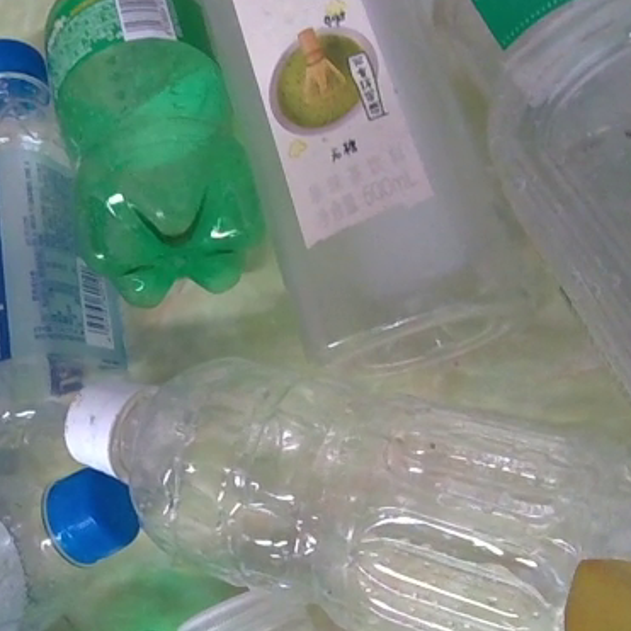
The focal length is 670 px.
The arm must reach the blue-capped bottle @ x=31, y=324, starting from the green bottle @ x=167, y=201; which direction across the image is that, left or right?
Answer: left
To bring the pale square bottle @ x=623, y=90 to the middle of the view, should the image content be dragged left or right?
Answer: left
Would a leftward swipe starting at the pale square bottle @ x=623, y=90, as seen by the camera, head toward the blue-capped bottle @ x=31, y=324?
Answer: yes
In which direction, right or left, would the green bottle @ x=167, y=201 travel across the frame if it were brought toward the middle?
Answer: right
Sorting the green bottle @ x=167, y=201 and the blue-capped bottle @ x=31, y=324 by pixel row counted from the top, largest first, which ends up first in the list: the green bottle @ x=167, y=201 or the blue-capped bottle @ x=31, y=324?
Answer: the blue-capped bottle
